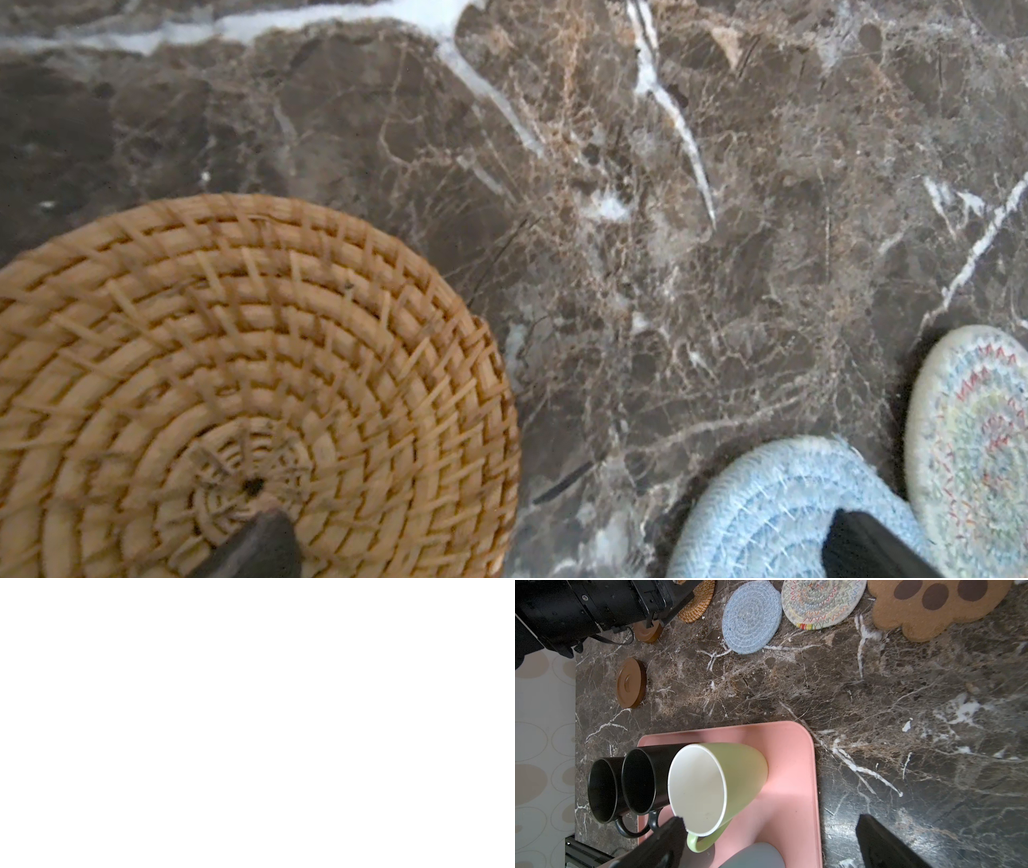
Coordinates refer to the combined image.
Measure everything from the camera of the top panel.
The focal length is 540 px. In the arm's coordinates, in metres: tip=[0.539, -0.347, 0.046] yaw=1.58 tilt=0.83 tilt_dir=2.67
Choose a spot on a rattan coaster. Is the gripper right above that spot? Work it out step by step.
Rattan coaster: at (161, 448)
Going straight down, the gripper lands at: (504, 517)
Error right in the image ≈ -0.064 m
Error up in the image ≈ 0.017 m
Image right, in the arm's axes = (cos(yaw), sin(yaw)) = (cos(1.58), sin(1.58)) = (-0.009, 1.000)
Image up, in the arm's axes = (-sin(yaw), cos(yaw)) = (-1.000, -0.009)
Move = error right × image right + error up × image up = -0.064 × (-0.009, 1.000) + 0.017 × (-1.000, -0.009) = (-0.016, -0.064) m
Target = tip + move = (0.539, -0.347) + (-0.016, -0.064) = (0.523, -0.411) m
Length of the move = √((-0.016)² + (-0.064)²) = 0.066 m
Lined up (within 0.02 m)? 0.066 ≥ 0.02, so no
